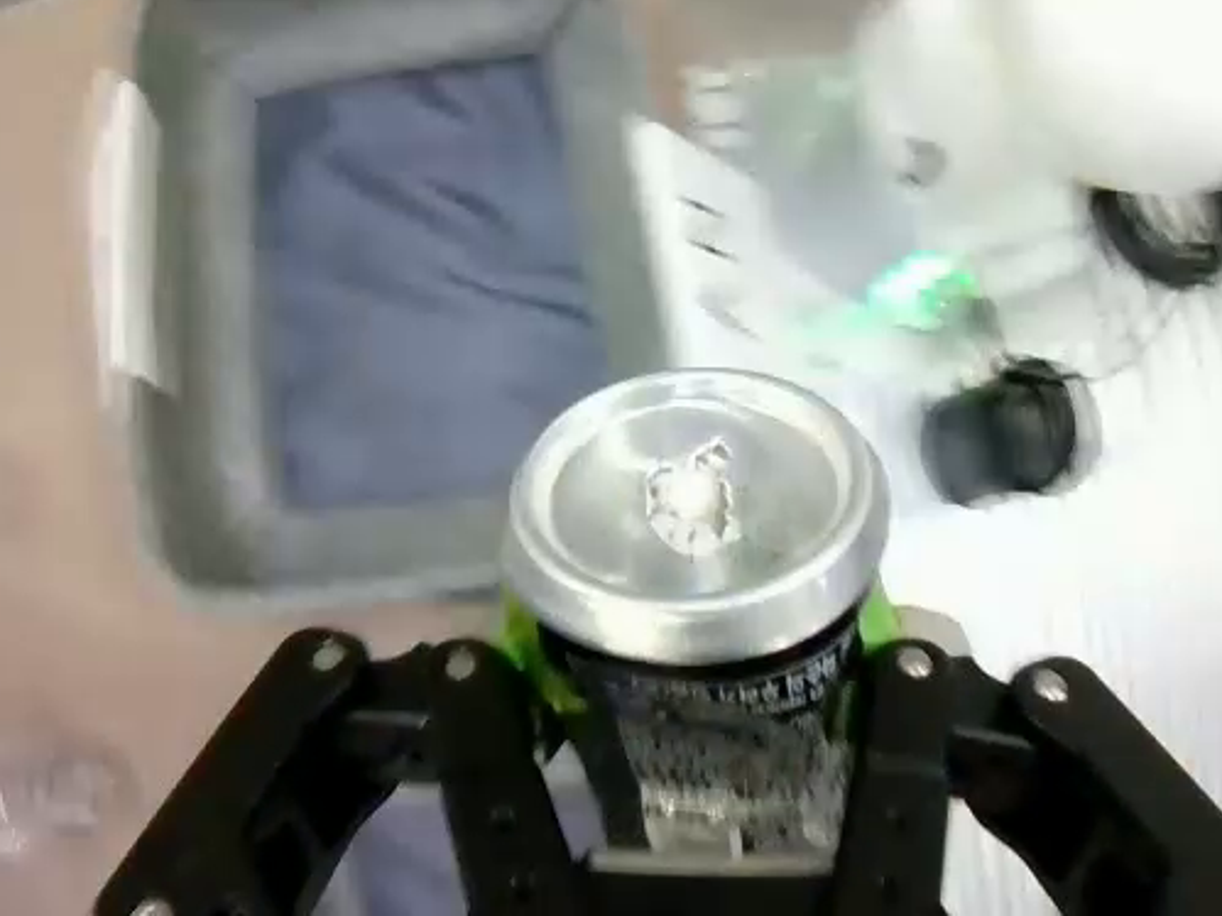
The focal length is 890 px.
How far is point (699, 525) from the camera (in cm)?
11.4
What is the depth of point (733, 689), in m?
0.11
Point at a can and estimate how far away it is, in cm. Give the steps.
Pixel: (704, 510)
Edge pixels: (506, 581), (857, 633)
Apparent size = sqrt((857 - 506)^2 + (633 - 581)^2) = 355 px
Actual size: about 4.6 cm
Depth = focal length * actual size / apparent size = 890 * 4.6 / 355 = 11.5 cm
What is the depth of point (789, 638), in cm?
10.2
